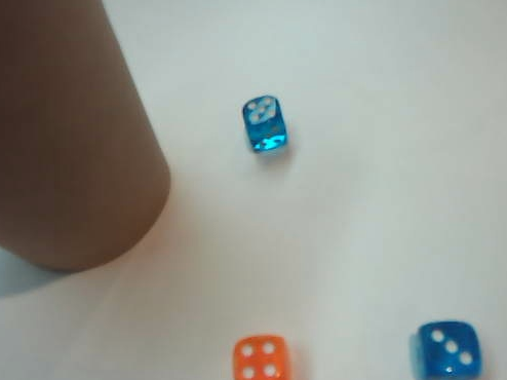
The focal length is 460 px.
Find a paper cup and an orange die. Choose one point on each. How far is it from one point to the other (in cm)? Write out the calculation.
Paper cup: at (37, 127), depth ≈ 8.8 cm
Orange die: at (263, 367), depth ≈ 10.2 cm
Difference across the image ≈ 6.5 cm
Depth difference = 10.2 - 8.8 = 1.4 cm
Total distance = sqrt(difference across the image^2 + depth difference^2) = sqrt(6.5^2 + 1.4^2) = 6.6 cm
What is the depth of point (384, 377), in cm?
10.9
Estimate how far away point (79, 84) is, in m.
0.09
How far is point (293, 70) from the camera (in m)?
0.16
